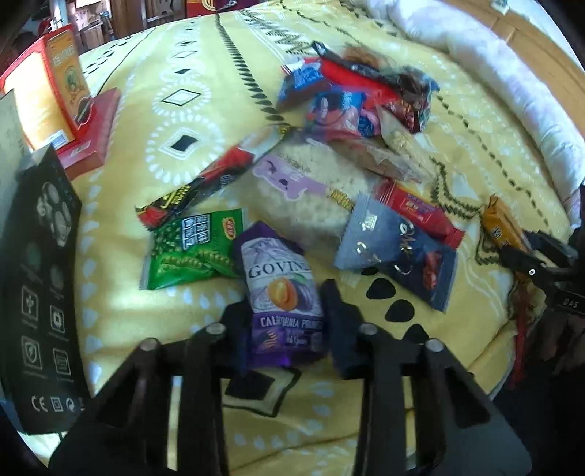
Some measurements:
1. Estimate how far the surface at 299,183 lies from the surface at 175,287 in the physical scene. [inches] Tell me briefly.
Just about 3.7in.
2. The yellow bedspread at 204,110 is how far from the surface at 336,94 (inches)? Tell me briefly.
They're about 5.3in apart.
3. Is it the surface at 478,180 or the surface at 184,302 that's farther from the camera? Tell me briefly.
My answer is the surface at 478,180.
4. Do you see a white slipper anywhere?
no
5. Locate a grey-blue sachet and estimate the distance from the camera (inches).
398,252, 4.7in
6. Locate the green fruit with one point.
No green fruit in view, so I can't say.
